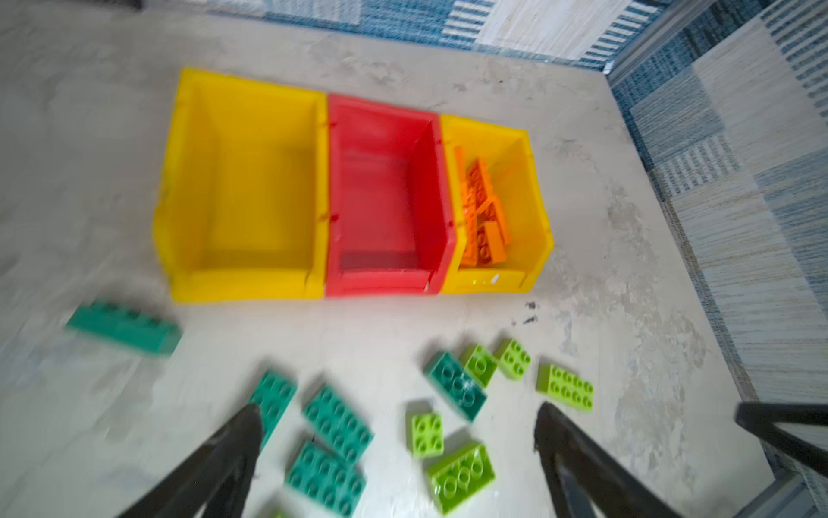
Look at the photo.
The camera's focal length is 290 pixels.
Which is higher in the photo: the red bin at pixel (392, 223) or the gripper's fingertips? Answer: the red bin at pixel (392, 223)
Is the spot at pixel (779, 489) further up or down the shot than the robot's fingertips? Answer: down
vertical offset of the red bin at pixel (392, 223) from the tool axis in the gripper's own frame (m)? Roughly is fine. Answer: down by 0.04
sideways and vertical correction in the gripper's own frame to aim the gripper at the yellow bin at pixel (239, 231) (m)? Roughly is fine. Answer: left by 0.16, down by 0.03
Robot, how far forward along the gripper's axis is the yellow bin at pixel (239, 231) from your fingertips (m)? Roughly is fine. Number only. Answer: 0.21
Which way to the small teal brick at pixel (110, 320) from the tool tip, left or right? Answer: left
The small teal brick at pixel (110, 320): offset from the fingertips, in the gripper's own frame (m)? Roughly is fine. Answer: left by 0.22, down by 0.06, forward by 0.12
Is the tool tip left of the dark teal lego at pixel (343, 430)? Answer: no
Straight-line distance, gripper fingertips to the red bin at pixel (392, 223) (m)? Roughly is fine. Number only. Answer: 0.27
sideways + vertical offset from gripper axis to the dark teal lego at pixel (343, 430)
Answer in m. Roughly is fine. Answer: left by 0.05, down by 0.16
